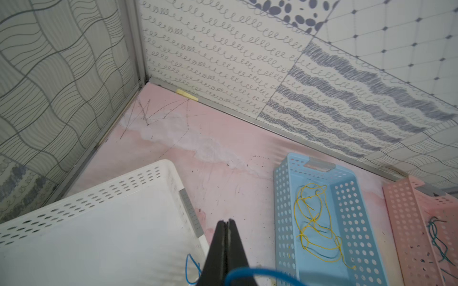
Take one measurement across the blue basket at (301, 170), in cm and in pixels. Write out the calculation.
Actual size ≈ 22.0 cm
Edges: (275, 220), (368, 218)
Apparent size = sqrt((368 - 275)^2 + (220 - 218)^2) = 93 px
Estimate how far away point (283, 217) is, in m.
0.357
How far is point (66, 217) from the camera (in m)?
0.274
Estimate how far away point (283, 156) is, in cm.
49.0
